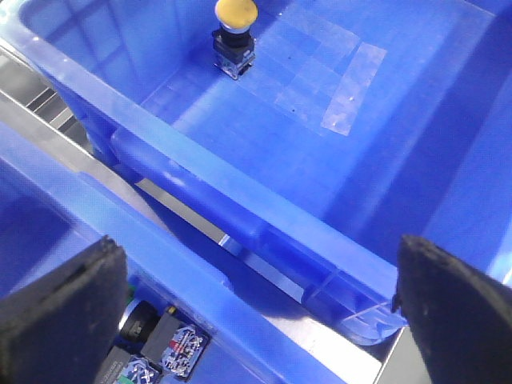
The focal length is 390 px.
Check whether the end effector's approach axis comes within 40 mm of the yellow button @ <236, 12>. No.
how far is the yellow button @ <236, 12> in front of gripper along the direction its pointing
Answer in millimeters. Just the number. 279
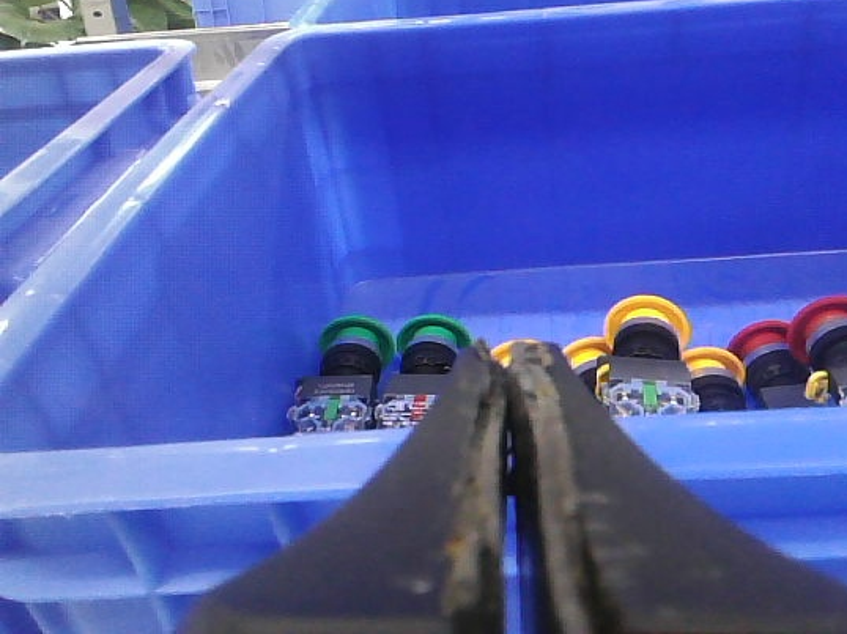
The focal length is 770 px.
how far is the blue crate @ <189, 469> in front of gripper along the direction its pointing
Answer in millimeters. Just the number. 20
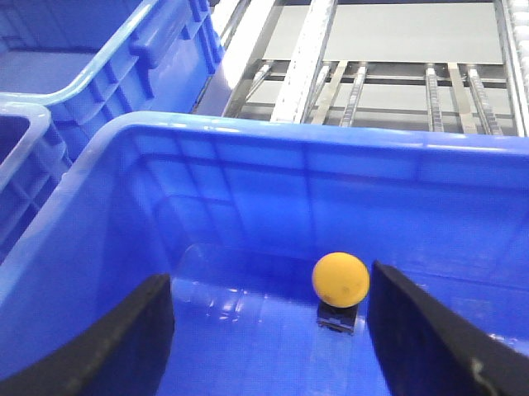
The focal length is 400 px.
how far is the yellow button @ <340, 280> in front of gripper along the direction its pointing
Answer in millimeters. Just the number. 136
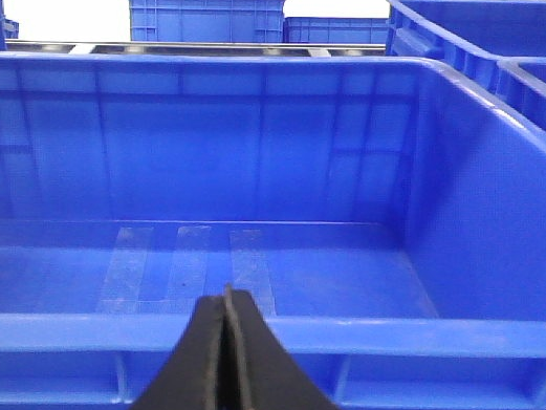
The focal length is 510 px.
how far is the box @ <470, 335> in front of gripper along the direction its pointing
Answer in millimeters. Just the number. 30
